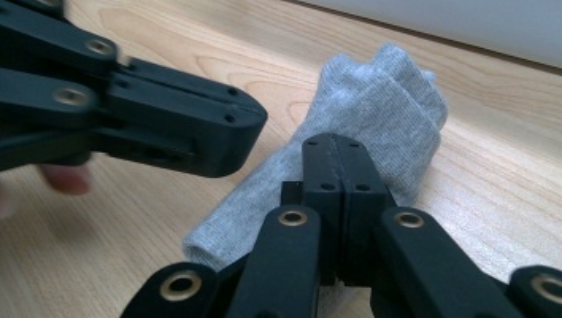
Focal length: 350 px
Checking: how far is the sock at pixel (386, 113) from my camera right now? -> around 9.1cm
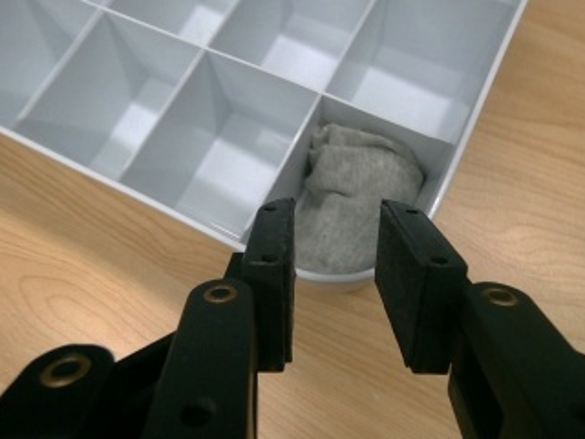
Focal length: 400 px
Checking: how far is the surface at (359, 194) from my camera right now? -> around 17.9cm
